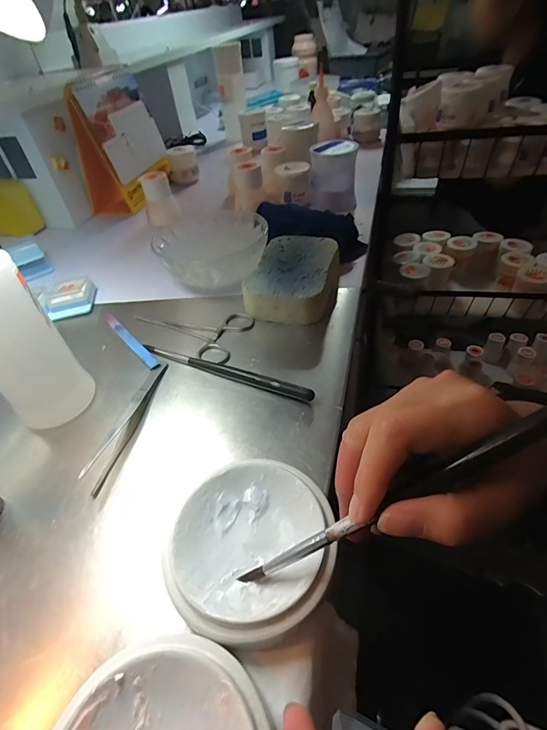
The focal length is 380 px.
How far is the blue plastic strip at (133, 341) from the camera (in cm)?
35.4
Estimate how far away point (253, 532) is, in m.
0.19
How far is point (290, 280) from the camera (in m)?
0.37
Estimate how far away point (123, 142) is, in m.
0.55
